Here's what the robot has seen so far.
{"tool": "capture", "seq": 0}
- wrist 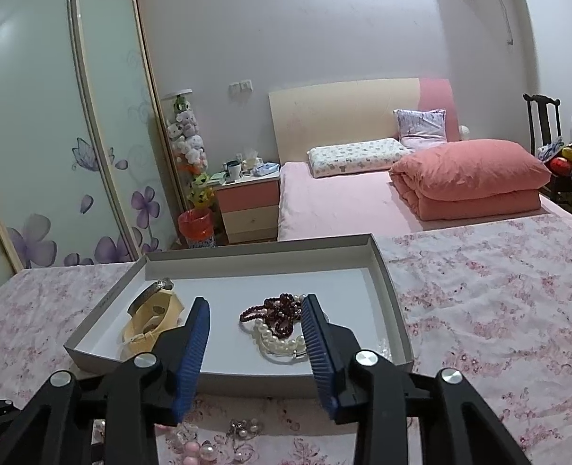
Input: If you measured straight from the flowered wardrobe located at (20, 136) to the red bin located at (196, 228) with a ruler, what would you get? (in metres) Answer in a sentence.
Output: distance from the flowered wardrobe located at (20, 136) to the red bin located at (196, 228) is roughly 1.32 m
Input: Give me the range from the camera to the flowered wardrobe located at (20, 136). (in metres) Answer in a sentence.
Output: The distance from the camera to the flowered wardrobe located at (20, 136) comes out to 0.77 m.
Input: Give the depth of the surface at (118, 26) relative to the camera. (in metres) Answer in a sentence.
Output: In this image, the depth of the surface at (118, 26) is roughly 1.41 m.
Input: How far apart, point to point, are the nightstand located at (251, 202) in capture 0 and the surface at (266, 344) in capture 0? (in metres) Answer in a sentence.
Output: From the nightstand located at (251, 202) in capture 0 to the surface at (266, 344) in capture 0 it is 1.76 m.
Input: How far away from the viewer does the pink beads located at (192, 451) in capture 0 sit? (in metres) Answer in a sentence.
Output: The range from the camera to the pink beads located at (192, 451) in capture 0 is 0.16 m.
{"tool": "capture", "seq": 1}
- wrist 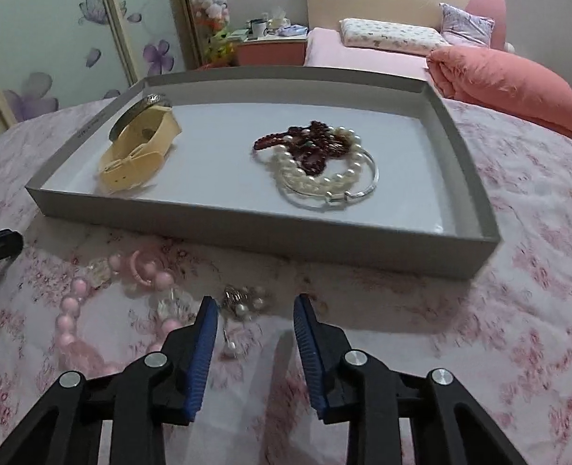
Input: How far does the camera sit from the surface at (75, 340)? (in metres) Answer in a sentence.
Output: In camera coordinates, the surface at (75, 340) has a depth of 0.12 m.
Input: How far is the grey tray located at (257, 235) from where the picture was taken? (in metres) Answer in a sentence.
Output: The grey tray located at (257, 235) has a depth from the camera of 0.14 m.
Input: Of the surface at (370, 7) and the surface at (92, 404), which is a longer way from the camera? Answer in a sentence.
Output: Of the two, the surface at (370, 7) and the surface at (92, 404), the farther is the surface at (370, 7).
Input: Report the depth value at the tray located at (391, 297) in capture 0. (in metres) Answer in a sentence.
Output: The estimated depth of the tray located at (391, 297) in capture 0 from the camera is 0.26 m.
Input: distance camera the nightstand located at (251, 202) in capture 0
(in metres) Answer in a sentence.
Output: Measured from the camera, the nightstand located at (251, 202) in capture 0 is 1.98 m away.
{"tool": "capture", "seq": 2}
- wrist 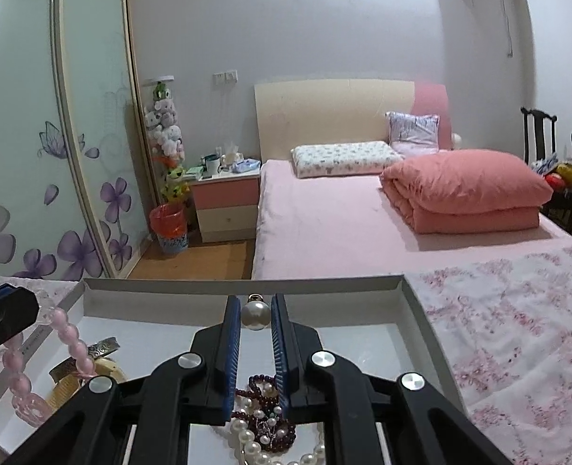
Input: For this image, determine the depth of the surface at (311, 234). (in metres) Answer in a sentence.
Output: The estimated depth of the surface at (311, 234) from the camera is 1.06 m.
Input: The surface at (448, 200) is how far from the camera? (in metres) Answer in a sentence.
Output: The distance from the camera to the surface at (448, 200) is 0.90 m.
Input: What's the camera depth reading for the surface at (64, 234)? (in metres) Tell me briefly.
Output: The depth of the surface at (64, 234) is 1.10 m.
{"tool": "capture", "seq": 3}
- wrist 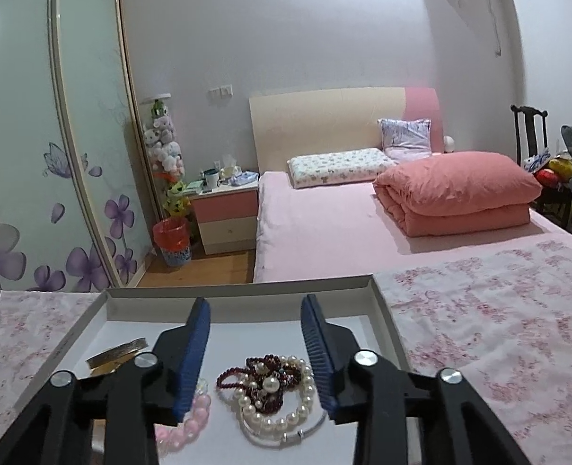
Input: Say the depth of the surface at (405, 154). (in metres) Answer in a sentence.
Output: Measured from the camera, the surface at (405, 154) is 1.84 m away.
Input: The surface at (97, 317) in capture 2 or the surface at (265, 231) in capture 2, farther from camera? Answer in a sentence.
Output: Of the pair the surface at (97, 317) in capture 2 and the surface at (265, 231) in capture 2, the one farther out is the surface at (265, 231) in capture 2.
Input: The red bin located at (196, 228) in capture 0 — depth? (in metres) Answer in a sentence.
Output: The red bin located at (196, 228) in capture 0 appears at a camera distance of 1.95 m.
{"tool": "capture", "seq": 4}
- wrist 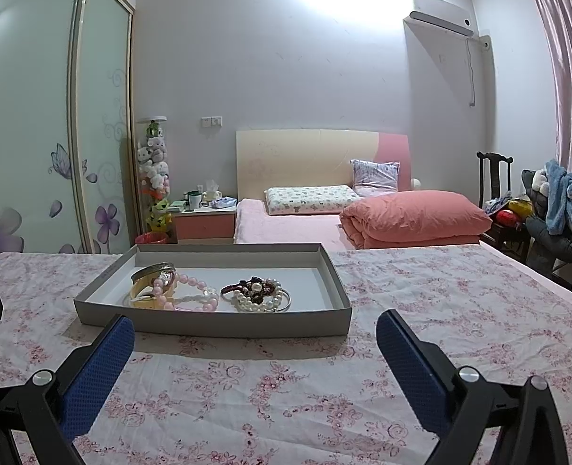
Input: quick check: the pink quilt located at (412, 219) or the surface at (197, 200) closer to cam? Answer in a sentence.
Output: Checking the pink quilt located at (412, 219) against the surface at (197, 200), the one with less depth is the pink quilt located at (412, 219).
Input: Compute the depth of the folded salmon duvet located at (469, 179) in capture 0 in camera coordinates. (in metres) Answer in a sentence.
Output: The distance between the lens and the folded salmon duvet located at (469, 179) in capture 0 is 0.95 m.
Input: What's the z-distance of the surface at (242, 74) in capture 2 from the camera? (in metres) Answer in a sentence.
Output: From the lens, the surface at (242, 74) in capture 2 is about 1.81 m away.
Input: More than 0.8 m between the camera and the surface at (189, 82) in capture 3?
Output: yep
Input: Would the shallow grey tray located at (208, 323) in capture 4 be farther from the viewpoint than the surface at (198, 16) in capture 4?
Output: nope
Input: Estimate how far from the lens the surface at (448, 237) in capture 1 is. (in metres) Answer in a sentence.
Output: The depth of the surface at (448, 237) in capture 1 is 0.12 m.
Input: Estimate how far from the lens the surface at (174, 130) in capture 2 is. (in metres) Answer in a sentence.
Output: From the lens, the surface at (174, 130) in capture 2 is about 1.79 m away.
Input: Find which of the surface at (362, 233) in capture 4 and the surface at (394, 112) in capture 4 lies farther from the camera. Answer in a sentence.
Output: Looking at the surface at (362, 233) in capture 4 and the surface at (394, 112) in capture 4, the one further back is the surface at (394, 112) in capture 4.
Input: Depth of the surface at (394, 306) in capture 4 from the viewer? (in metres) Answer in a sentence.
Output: The distance between the lens and the surface at (394, 306) in capture 4 is 0.35 m.
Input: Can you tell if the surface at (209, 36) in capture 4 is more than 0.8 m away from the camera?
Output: yep
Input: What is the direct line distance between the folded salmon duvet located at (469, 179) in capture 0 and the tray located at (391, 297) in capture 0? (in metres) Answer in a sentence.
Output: Measured point to point, the folded salmon duvet located at (469, 179) in capture 0 and the tray located at (391, 297) in capture 0 are 0.96 m apart.
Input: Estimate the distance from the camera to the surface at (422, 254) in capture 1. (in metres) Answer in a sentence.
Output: The distance between the lens and the surface at (422, 254) in capture 1 is 0.13 m.
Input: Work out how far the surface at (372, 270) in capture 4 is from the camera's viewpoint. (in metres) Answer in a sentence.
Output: The camera is separated from the surface at (372, 270) in capture 4 by 0.46 m.
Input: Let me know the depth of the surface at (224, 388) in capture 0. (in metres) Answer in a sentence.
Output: The camera is separated from the surface at (224, 388) in capture 0 by 0.20 m.
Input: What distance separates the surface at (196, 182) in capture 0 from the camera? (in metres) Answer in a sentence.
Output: The range from the camera to the surface at (196, 182) in capture 0 is 2.05 m.
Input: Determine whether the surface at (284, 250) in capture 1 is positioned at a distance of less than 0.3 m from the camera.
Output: yep
